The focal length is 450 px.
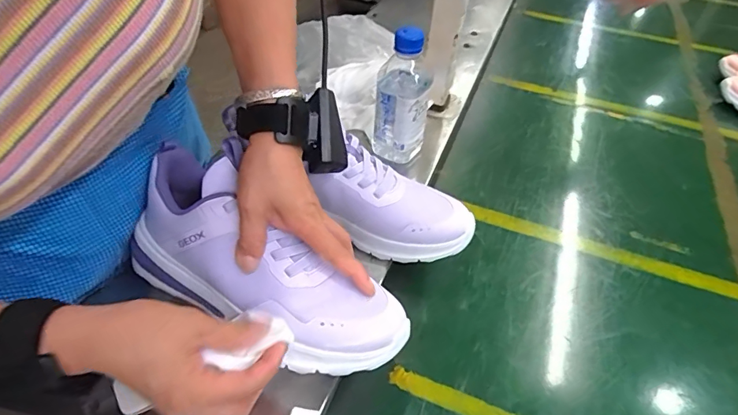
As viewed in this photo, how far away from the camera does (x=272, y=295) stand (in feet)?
1.15

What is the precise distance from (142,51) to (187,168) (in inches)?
7.18

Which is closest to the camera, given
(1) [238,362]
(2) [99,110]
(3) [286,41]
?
(2) [99,110]

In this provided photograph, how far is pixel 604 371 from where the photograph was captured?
41.8cm

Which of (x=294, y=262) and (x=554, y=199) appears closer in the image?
(x=294, y=262)

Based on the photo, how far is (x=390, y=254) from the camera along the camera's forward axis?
45.2cm

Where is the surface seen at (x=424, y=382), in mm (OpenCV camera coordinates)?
(50, 157, 406)

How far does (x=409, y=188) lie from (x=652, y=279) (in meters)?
0.30

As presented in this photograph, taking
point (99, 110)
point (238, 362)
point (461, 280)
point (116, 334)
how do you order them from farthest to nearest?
1. point (461, 280)
2. point (238, 362)
3. point (116, 334)
4. point (99, 110)

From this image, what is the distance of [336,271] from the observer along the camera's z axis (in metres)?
0.36

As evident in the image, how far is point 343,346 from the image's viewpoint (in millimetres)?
335

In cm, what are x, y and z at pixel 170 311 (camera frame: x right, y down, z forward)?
(-13.0, 6.8, 29.5)

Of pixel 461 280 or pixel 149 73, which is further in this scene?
pixel 461 280

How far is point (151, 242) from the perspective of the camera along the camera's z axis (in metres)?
0.39

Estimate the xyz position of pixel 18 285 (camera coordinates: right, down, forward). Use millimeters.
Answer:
(-266, 59, 341)

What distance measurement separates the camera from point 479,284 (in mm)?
489

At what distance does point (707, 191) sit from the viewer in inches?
24.09

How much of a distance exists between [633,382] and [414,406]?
0.20 m

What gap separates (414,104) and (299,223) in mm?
244

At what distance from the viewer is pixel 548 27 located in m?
0.99

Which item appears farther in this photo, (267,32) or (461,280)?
(461,280)

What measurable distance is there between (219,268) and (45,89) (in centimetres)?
18.7

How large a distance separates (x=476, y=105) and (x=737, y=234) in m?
0.40
